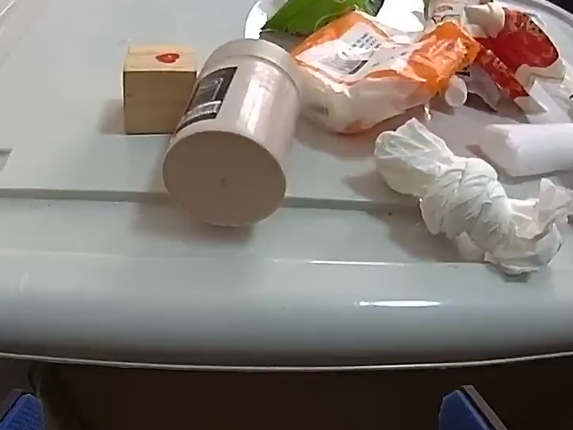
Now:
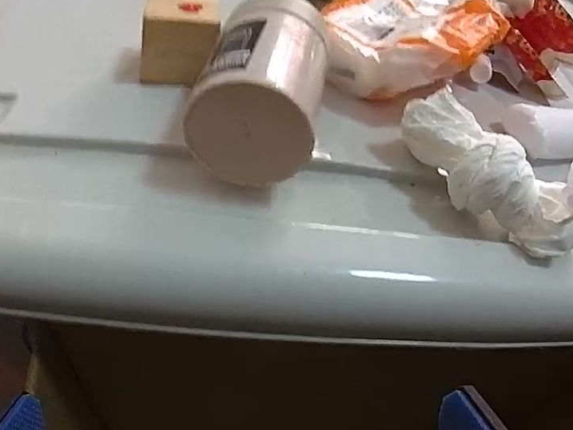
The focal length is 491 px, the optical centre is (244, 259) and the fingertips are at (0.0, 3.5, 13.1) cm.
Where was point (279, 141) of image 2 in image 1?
[253, 184]
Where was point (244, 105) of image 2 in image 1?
[216, 152]
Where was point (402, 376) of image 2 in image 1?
[398, 397]
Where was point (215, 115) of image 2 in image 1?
[190, 163]
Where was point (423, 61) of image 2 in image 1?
[392, 93]
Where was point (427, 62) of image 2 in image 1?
[397, 94]
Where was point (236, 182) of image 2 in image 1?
[218, 224]
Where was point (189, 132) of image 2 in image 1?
[168, 180]
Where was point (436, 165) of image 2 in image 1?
[410, 193]
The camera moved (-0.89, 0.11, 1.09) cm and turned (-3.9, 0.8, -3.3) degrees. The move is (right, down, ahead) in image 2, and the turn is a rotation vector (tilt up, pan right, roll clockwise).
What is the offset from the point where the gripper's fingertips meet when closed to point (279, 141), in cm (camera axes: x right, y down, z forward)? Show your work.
Same point in image 1: (253, 184)
Lens distortion: small
Corrected for the turn = (253, 184) rotated by (3.9, -0.8, 3.3) degrees = (252, 150)
Parallax in x = 252 - 279 = -27 px
Pixels from centre = 252 - 244 = 8 px
Depth = (focal length × move right - pixels from centre × move ahead) / parallax = (491 × (-0.89) - 8 × 1.09) / (-27) = (-436.99 - 8.72) / (-27) = -445.71 / (-27) = 16.5 cm
Right of the camera = (x - centre x) × depth / focal length = (279 - 244) × 16.5 / 491 = 1.2 cm
Down from the camera = (y - centre y) × depth / focal length = (141 - 259) × 16.5 / 491 = -4.0 cm
From the fingertips = (right, down, depth) - fingertips = (1.2, -4.0, 16.5) - (0.0, 3.5, 13.1) = (1.2, -7.5, 3.4) cm
Between the fingers? no
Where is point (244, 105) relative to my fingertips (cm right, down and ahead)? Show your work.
Same point in image 1: (216, 152)
Lens distortion: small
Corrected for the turn = (216, 152) rotated by (3.9, -0.8, 3.3) degrees = (216, 115)
Parallax in x = 216 - 244 = -28 px
Pixels from centre = 216 - 244 = -28 px
Depth = (focal length × move right - pixels from centre × move ahead) / parallax = (491 × (-0.89) - (-28) × 1.09) / (-28) = (-436.99 - (-30.52)) / (-28) = -406.47 / (-28) = 14.5 cm
Right of the camera ≈ 0.0 cm
Down from the camera ≈ -4.7 cm
From the fingertips = (right, down, depth) - fingertips = (0.0, -4.7, 14.5) - (0.0, 3.5, 13.1) = (0.0, -8.2, 1.4) cm
Between the fingers? no
